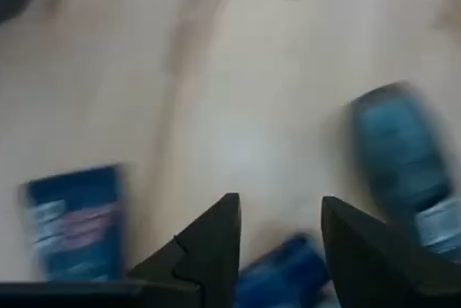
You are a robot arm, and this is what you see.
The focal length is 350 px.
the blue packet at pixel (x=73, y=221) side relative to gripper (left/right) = left
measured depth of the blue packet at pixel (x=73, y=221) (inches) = 6
